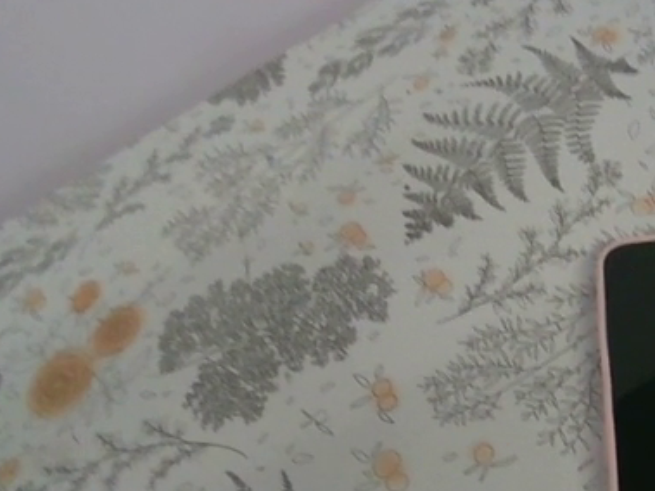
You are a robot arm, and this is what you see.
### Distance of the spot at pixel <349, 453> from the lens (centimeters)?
Roughly 32.8 cm.

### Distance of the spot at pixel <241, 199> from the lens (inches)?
Roughly 17.6 in.

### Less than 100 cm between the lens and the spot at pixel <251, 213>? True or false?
True.

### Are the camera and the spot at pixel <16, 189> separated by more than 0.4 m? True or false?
True.

